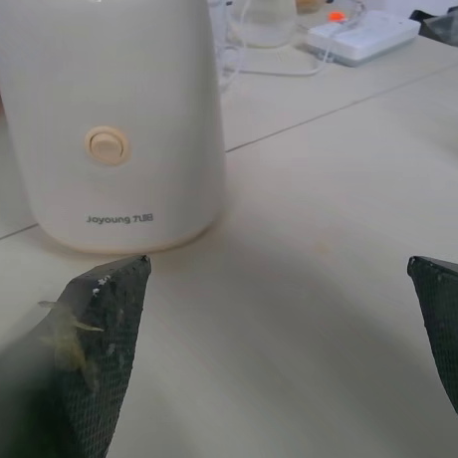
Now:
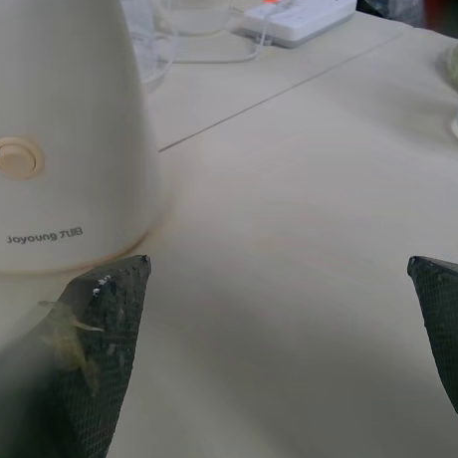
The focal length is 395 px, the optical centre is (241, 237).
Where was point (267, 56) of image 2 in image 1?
[329, 72]
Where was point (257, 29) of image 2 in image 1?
[321, 46]
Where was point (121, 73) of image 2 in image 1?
[206, 77]
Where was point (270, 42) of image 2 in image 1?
[332, 59]
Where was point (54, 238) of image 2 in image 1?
[127, 221]
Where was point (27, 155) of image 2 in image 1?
[118, 144]
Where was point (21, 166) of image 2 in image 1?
[111, 153]
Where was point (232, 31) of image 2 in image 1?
[296, 46]
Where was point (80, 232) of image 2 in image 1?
[151, 218]
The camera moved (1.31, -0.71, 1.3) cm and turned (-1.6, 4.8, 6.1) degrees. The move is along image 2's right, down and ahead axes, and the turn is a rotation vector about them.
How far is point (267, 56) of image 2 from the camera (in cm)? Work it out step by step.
Match in image 1: (329, 72)
Lens distortion: small
With the camera's turn undone = (329, 72) rotated by (1.6, -4.8, -6.1) degrees = (277, 54)
Disparity in x = 277 - 267 = 10 px
Pixels from centre = 277 - 241 = 36 px
Depth = (focal length * move right - pixels from centre * move ahead) / disparity = (395 * 1.31 - 36 * 1.3) / 10 = (517.45 - 46.8) / 10 = 470.65 / 10 = 47.1 cm
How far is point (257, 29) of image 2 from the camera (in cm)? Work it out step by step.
Match in image 1: (321, 46)
Lens distortion: small
With the camera's turn undone = (321, 46) rotated by (1.6, -4.8, -6.1) degrees = (267, 29)
Disparity in x = 267 - 257 = 10 px
Pixels from centre = 267 - 241 = 26 px
Depth = (focal length * move right - pixels from centre * move ahead) / disparity = (395 * 1.31 - 26 * 1.3) / 10 = (517.45 - 33.8) / 10 = 483.65 / 10 = 48.4 cm
